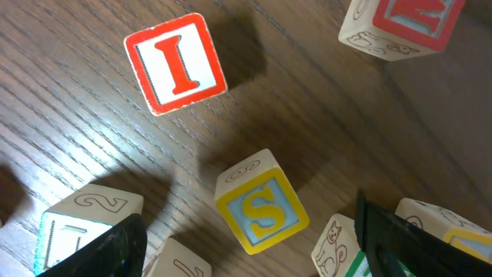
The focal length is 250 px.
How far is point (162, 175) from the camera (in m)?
0.127
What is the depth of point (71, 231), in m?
0.099
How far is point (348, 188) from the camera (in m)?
0.133
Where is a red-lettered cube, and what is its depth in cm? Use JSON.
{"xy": [171, 53], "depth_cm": 8.8}
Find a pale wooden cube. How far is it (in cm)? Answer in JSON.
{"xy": [174, 261], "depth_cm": 12.0}
